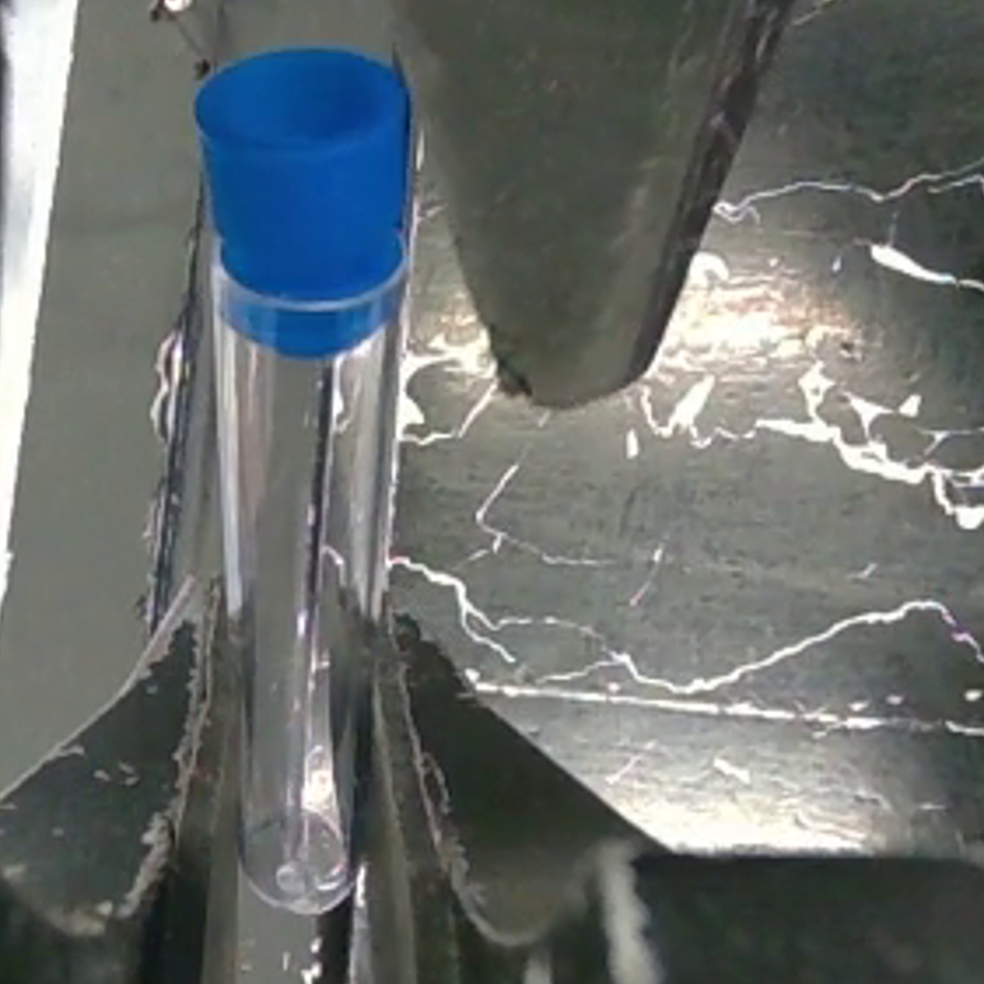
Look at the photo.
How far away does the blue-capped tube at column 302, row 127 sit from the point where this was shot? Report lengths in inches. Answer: 3.1
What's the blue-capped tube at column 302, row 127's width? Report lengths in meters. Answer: 0.012
